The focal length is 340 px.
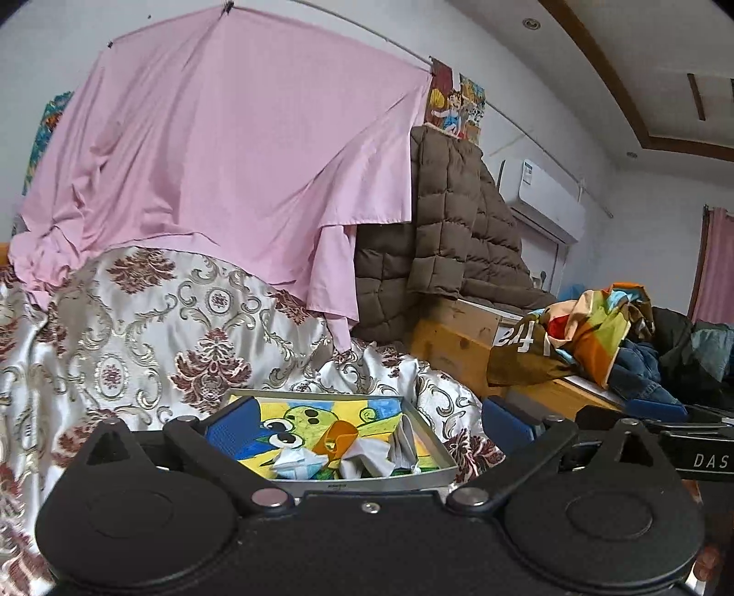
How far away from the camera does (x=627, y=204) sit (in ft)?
7.462

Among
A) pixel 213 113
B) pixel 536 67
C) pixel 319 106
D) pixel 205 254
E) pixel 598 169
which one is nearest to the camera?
pixel 205 254

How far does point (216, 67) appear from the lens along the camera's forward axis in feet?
2.700

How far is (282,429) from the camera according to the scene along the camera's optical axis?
21.75 inches

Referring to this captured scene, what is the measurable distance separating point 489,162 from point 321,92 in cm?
94.9

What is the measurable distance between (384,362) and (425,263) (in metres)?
0.256

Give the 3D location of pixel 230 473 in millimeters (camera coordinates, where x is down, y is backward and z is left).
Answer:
(35, -66, 31)

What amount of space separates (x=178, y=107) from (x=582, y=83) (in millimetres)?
2256

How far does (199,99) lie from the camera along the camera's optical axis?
0.829 m

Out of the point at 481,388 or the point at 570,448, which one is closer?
the point at 570,448

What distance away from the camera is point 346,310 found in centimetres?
88.4

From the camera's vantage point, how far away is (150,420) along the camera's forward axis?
0.452 meters

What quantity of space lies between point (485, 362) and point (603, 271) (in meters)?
2.491

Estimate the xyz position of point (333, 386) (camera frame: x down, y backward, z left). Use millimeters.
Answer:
(148, -708, 79)

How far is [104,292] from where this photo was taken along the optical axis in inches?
20.76

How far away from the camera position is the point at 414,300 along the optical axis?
35.22 inches

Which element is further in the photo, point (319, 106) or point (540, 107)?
point (540, 107)

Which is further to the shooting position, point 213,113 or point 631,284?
point 213,113

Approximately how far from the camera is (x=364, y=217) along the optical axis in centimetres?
88.6

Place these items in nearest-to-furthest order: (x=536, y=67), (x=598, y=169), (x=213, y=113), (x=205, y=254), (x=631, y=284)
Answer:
(x=631, y=284), (x=205, y=254), (x=213, y=113), (x=536, y=67), (x=598, y=169)

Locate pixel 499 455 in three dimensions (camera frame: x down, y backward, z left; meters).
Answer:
(0.213, -0.470, -0.198)

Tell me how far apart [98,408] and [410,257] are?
0.800 metres

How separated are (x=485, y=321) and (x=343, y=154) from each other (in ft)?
2.384
